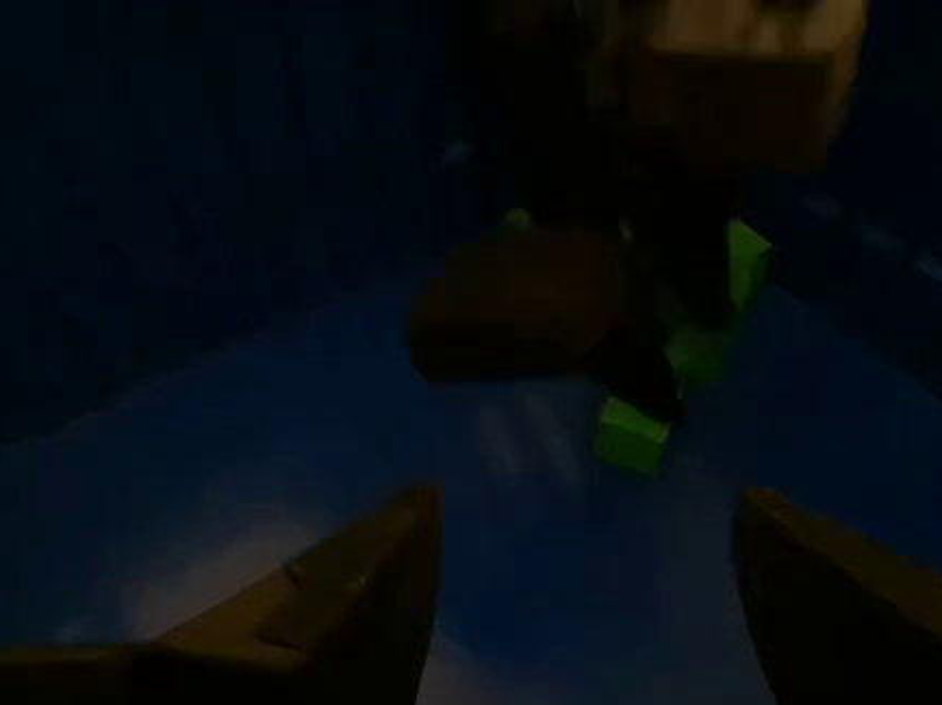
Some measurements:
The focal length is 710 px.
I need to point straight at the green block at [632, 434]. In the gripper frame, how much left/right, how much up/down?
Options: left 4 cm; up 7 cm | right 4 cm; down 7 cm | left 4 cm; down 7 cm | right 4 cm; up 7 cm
right 4 cm; down 7 cm

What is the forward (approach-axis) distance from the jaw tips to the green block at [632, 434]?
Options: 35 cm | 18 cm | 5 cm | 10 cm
18 cm

